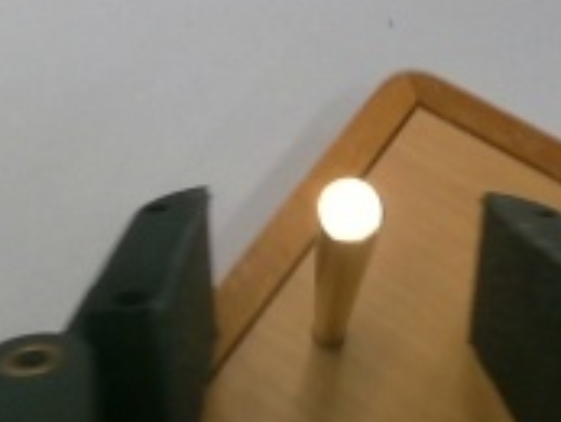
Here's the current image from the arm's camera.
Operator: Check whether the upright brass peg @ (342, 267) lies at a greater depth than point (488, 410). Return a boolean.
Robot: false
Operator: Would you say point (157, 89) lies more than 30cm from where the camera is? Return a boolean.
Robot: false
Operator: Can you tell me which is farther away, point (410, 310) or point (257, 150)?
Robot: point (257, 150)
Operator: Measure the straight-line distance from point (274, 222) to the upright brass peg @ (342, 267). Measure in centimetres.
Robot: 5.6cm
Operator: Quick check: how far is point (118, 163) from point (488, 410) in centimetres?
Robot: 9.5cm
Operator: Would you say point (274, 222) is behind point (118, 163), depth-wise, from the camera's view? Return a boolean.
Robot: false
